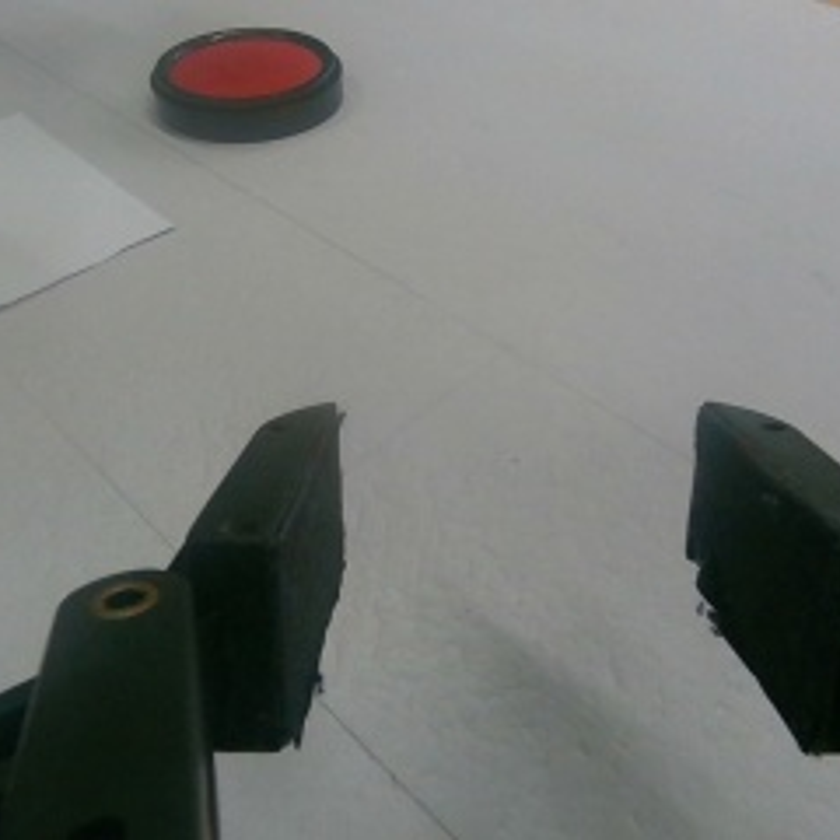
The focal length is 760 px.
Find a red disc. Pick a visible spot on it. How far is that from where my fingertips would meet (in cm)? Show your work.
Where the fingertips would meet: pixel (510, 463), depth ≈ 11.2 cm
Red disc: pixel (246, 68), depth ≈ 27.8 cm
Ahead = object depth - fingertip depth = 27.8 - 11.2 = 16.6 cm
Right of the fingertips ≈ -8.4 cm
Down from the fingertips ≈ -13.5 cm
Straight-line distance = sqrt(ahead^2 + right^2 + down^2) = sqrt(16.6^2 + (-8.4)^2 + (-13.5)^2) = 23.0 cm
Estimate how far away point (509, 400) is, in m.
0.18
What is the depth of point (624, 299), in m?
0.21
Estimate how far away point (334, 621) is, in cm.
14.3
